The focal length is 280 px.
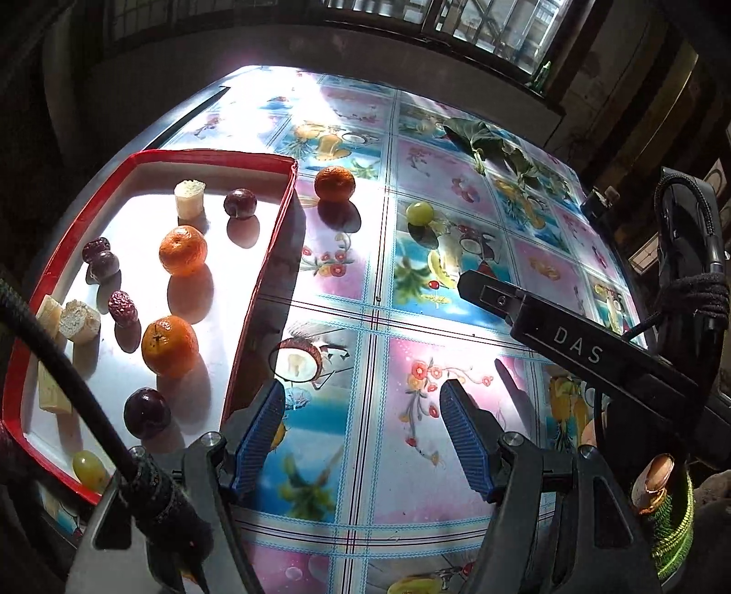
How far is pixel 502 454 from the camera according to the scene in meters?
0.07

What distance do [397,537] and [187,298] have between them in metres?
0.21

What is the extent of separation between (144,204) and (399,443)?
303 mm

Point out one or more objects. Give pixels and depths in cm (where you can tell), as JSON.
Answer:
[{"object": "red-rimmed white tray", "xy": [271, 236]}, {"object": "green grape", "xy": [420, 213], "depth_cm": 24.3}]

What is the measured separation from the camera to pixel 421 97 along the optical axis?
441 millimetres

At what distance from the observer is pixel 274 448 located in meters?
0.14

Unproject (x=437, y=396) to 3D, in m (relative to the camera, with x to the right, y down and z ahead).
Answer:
(0.050, 0.059, 0.180)

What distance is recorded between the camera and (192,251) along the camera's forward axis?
16.0 centimetres

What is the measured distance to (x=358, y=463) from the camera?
0.490ft

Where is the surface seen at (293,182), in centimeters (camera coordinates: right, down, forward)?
(-5.6, -10.4, 21.0)

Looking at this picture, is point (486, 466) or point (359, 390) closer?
point (486, 466)

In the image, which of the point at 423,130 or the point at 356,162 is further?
the point at 423,130

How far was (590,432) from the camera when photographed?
0.622ft

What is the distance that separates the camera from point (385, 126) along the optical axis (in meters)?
0.36

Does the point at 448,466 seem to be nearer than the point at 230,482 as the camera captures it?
No

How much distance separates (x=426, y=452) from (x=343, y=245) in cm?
16.7

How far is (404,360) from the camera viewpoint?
18.9 cm

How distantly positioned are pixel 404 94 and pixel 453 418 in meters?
0.57
